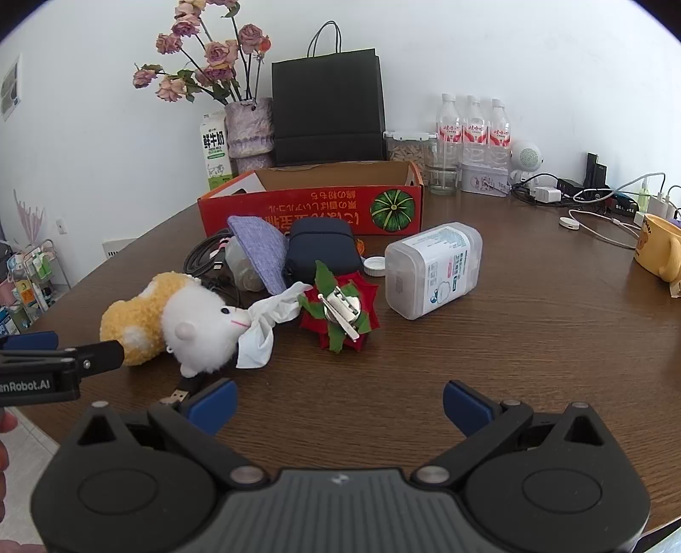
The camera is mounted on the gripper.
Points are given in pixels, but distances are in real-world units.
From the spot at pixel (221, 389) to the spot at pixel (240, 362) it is 9 centimetres.
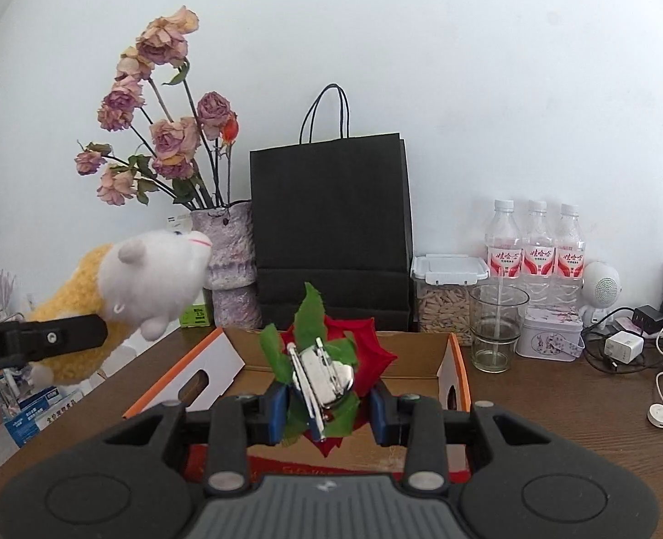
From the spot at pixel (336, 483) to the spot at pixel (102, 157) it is 71 centimetres.
